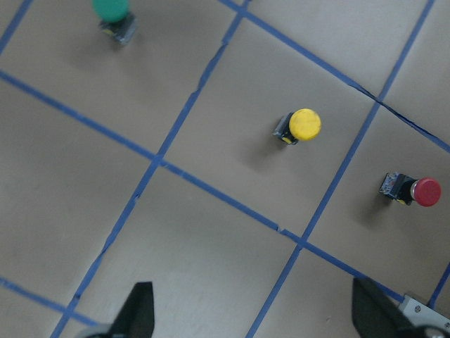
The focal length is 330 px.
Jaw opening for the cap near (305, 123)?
That'd be about 3.8 cm.
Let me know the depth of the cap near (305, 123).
It's about 38.9 cm away.
